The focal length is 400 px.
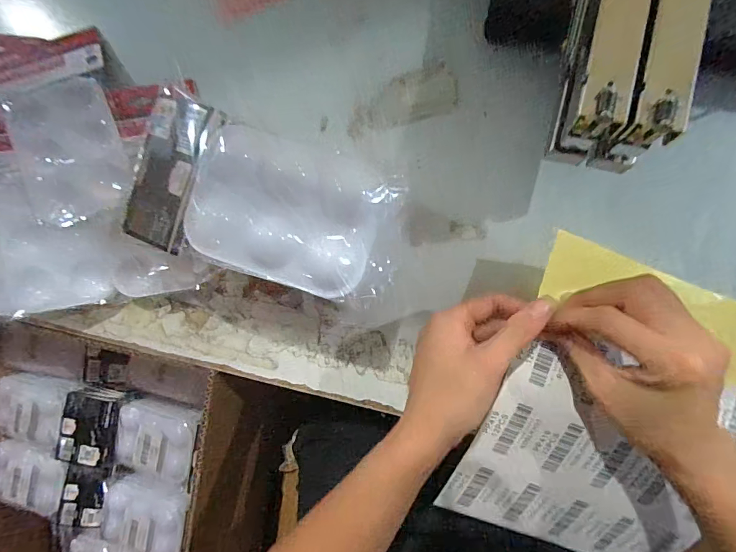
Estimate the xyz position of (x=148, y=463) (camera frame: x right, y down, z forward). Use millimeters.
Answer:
(-298, 254, 546)

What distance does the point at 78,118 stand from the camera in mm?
348

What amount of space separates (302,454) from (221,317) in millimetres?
234

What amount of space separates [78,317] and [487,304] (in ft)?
1.208

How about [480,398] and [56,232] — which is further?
[56,232]

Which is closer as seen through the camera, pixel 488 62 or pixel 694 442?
pixel 694 442

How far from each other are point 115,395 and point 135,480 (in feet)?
0.396

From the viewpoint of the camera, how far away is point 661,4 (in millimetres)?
222

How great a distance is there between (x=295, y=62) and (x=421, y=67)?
11.4 cm

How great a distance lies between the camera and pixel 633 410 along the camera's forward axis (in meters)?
0.232

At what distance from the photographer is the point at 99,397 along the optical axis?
22.21 inches

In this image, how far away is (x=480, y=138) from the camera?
0.339 m

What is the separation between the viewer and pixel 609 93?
21.4 centimetres

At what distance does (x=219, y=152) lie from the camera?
258 mm

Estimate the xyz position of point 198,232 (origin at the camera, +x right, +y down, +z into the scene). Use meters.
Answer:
(-0.111, -0.029, 0.264)

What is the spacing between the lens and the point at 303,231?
25.6 cm

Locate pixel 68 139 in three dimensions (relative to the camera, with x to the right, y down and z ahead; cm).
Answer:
(-25.7, -11.7, 34.5)

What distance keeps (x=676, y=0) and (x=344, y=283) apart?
0.242 metres

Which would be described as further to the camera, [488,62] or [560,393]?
[488,62]

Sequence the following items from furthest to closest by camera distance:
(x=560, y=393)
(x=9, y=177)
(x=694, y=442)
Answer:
(x=9, y=177), (x=560, y=393), (x=694, y=442)

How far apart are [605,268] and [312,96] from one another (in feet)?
0.915

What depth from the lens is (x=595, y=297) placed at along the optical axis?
0.830 feet

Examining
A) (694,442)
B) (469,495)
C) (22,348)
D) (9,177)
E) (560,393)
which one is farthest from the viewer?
(22,348)
